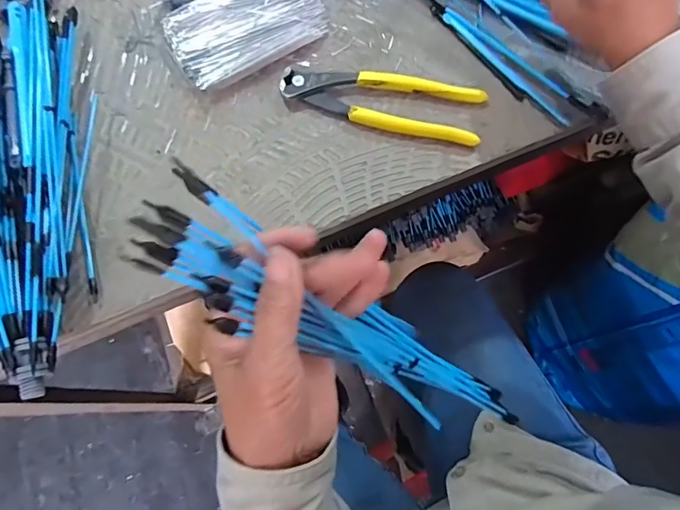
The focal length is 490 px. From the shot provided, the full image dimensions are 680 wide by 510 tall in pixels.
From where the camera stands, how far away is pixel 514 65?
400 mm

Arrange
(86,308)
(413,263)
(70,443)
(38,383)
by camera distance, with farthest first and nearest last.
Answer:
(70,443), (413,263), (86,308), (38,383)

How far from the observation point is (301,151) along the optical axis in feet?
1.31

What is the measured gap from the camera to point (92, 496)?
1043mm

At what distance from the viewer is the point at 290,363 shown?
232 millimetres

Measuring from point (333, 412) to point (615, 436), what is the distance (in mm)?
931

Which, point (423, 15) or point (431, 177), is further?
point (423, 15)

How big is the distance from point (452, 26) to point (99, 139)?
0.31 m

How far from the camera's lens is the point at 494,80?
40.0cm

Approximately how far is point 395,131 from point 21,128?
29.0 centimetres

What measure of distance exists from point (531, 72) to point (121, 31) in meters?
0.36

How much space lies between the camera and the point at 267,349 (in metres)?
0.23

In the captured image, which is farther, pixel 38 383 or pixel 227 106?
pixel 227 106

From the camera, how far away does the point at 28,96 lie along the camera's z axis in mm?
397

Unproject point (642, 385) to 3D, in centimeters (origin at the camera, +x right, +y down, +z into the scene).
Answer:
(49.9, 21.5, 77.0)

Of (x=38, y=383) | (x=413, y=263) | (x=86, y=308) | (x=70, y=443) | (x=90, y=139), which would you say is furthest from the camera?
(x=70, y=443)

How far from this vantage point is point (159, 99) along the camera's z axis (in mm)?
424

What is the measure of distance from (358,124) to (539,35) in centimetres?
17.5

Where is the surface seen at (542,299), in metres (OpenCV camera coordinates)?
(0.419, 0.092, 0.976)

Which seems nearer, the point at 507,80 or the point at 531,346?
the point at 507,80

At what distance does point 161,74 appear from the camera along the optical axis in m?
0.43

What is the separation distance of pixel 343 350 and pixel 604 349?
0.74m

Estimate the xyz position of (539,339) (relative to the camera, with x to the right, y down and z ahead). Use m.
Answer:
(0.436, 0.185, 1.035)
